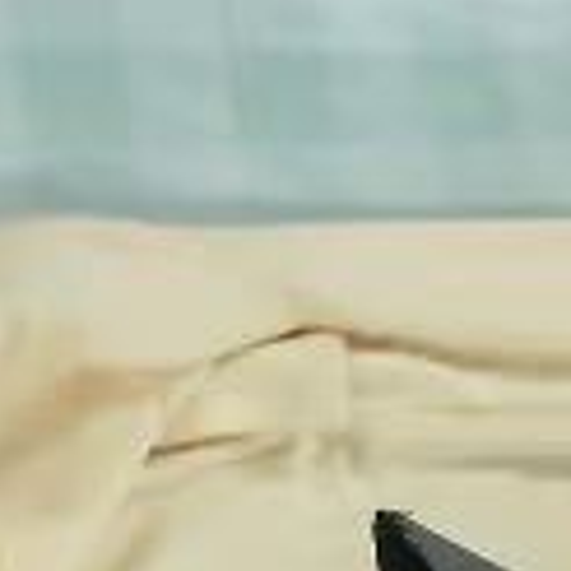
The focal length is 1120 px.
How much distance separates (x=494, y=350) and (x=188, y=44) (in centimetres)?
15.7

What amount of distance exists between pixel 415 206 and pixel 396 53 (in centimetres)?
6.1

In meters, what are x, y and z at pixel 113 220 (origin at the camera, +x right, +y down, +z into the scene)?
(-0.057, -0.022, 0.368)

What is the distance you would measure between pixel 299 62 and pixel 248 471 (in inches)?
6.05

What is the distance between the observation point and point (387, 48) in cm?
44.0

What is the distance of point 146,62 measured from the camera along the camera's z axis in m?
0.40

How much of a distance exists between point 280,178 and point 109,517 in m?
0.14

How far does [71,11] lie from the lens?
0.40 metres

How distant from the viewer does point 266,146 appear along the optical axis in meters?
0.41

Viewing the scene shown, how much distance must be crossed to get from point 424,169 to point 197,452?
142mm

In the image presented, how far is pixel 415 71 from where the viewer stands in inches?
17.40

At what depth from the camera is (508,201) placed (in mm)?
443

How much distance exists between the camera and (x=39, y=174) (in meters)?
0.38

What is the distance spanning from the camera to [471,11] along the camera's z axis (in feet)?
1.51

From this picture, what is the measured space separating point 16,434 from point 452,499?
0.522ft

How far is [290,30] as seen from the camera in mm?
426

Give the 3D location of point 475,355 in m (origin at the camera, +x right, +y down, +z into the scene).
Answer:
(0.068, 0.025, 0.412)

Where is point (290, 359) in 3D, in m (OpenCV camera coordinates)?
(0.002, 0.026, 0.389)
